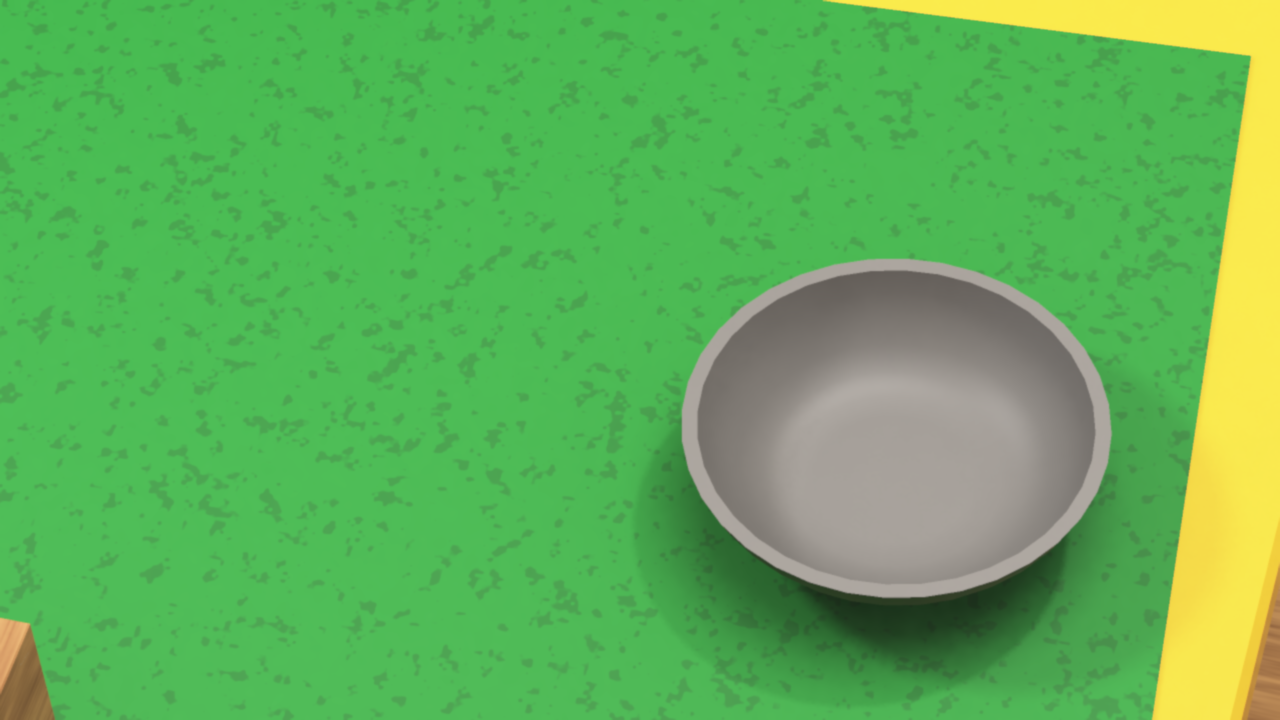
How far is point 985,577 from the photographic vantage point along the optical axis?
72.1cm

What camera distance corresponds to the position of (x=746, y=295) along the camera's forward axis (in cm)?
79.4

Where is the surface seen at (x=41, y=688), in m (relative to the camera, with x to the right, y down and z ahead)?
(-0.109, 0.060, 0.714)

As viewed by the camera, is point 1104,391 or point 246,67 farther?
point 246,67

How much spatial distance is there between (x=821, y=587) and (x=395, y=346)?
115mm

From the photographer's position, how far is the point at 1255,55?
32.77 inches

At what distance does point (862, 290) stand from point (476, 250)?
0.278 ft

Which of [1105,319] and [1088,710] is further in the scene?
[1105,319]

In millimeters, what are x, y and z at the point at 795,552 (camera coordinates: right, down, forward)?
(30, 37, 745)

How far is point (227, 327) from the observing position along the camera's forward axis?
2.600 ft

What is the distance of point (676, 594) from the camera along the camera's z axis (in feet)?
2.454

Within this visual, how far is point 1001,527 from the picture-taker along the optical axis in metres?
0.749

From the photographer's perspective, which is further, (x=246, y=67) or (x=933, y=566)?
(x=246, y=67)

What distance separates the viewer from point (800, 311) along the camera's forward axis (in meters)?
0.768

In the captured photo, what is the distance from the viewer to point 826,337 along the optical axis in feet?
2.531

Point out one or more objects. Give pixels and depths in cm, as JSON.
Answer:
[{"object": "bowl", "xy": [896, 430], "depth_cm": 76.6}]

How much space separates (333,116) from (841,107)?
10.7 centimetres
